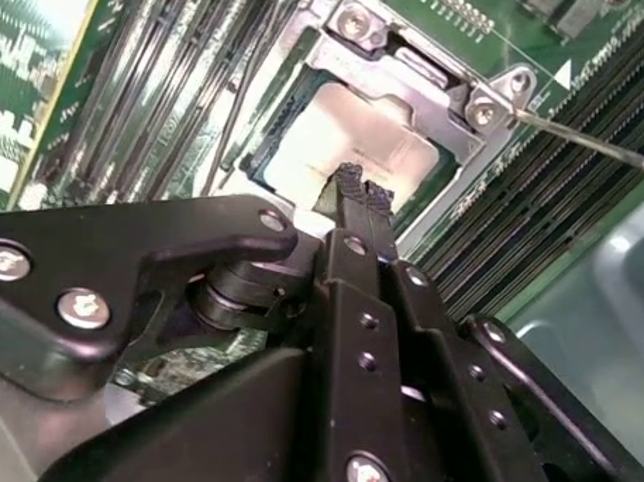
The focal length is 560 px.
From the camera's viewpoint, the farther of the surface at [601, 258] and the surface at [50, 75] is the surface at [601, 258].
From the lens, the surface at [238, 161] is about 175 mm away.
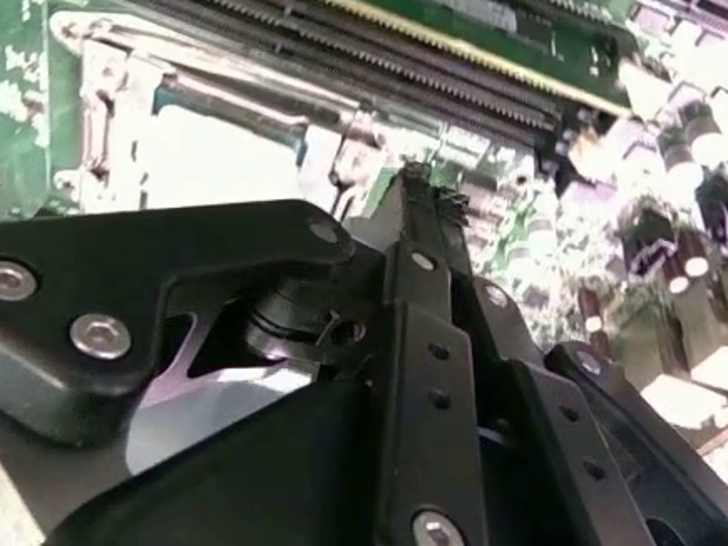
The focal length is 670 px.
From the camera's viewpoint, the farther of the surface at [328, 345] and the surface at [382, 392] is the surface at [328, 345].
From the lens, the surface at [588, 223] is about 190 mm away.
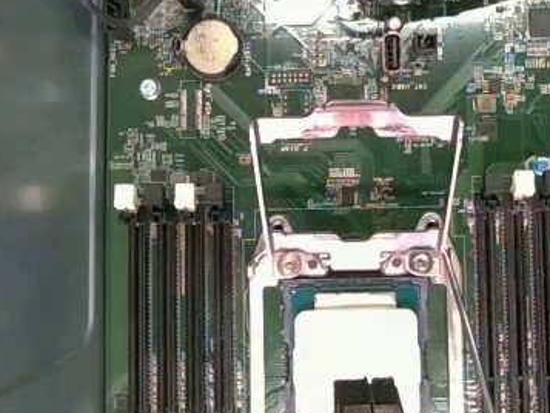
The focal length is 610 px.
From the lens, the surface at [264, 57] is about 224 mm away.
